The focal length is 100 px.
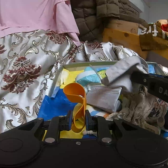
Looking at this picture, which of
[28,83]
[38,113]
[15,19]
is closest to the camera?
[38,113]

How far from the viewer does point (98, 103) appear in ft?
0.59

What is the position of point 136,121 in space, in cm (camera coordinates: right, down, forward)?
(7.6, 5.1, 11.6)

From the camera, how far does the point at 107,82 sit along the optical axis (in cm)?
14.7

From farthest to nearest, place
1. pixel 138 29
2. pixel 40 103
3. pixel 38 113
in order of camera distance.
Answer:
pixel 138 29 → pixel 40 103 → pixel 38 113

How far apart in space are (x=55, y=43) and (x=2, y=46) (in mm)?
280

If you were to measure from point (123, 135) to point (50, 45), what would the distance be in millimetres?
463

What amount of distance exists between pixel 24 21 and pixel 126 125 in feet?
2.80

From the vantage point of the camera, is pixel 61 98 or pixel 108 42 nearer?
pixel 61 98

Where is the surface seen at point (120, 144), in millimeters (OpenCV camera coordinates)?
(25, 39, 51)

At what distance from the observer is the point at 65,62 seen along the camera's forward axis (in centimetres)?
43.8

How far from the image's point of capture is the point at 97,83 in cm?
22.7

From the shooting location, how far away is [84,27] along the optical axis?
1.754ft

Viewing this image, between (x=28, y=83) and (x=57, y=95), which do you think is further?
(x=28, y=83)

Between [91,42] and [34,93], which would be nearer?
[34,93]

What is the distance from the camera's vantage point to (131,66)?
0.470 feet

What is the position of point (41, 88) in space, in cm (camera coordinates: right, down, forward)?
(-14.0, 1.5, 29.9)

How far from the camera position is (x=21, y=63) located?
304 millimetres

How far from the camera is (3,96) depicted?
245 mm

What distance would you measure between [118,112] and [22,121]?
21.6 cm

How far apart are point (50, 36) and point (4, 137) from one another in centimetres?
49.6

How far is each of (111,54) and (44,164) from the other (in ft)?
1.48

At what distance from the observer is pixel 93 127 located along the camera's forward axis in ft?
0.32
